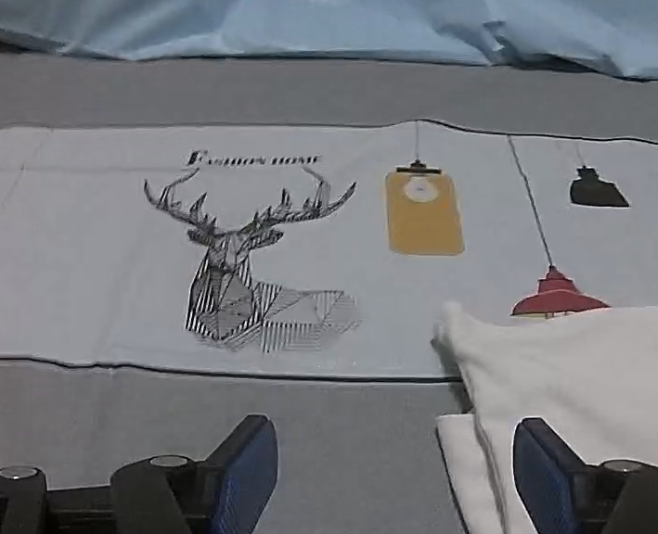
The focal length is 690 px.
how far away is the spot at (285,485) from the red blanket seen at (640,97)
I can't spot any red blanket.
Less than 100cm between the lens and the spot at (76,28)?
Yep
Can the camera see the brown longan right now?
Nope
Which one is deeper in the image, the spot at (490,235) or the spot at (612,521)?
The spot at (490,235)
